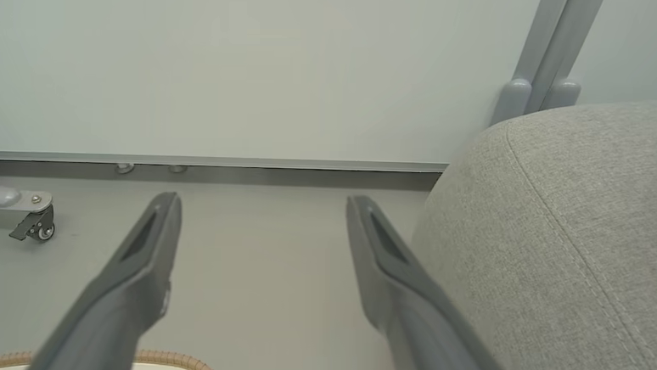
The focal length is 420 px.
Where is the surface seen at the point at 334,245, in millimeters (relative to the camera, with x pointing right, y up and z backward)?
(7, -98, -685)

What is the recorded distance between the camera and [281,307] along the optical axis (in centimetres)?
59.1

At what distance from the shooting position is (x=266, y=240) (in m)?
0.680

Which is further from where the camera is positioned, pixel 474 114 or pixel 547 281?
pixel 474 114

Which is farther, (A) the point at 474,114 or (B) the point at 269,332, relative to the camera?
(A) the point at 474,114

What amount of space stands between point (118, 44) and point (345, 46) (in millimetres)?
332

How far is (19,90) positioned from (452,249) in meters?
0.680

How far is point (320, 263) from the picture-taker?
2.152ft

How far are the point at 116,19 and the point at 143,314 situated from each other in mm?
591

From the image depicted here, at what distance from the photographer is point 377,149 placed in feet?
2.349

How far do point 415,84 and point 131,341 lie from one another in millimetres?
618

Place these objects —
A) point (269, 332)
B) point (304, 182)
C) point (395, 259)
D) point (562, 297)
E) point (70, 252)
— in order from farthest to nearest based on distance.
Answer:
point (304, 182) → point (70, 252) → point (269, 332) → point (562, 297) → point (395, 259)

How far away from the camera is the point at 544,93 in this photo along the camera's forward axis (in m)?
0.662

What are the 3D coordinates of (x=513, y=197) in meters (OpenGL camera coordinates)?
(0.132, -0.009, -0.332)

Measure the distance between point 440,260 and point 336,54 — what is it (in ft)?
1.111

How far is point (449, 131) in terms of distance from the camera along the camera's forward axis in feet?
2.298

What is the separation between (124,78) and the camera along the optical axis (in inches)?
23.62

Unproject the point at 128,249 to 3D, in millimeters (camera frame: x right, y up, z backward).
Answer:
(-42, -14, -83)

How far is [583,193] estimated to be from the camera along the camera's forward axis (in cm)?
30.5

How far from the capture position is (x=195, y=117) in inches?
25.76

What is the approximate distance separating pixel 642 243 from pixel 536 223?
57 millimetres

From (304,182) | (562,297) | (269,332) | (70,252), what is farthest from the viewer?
(304,182)

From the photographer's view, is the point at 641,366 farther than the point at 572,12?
No
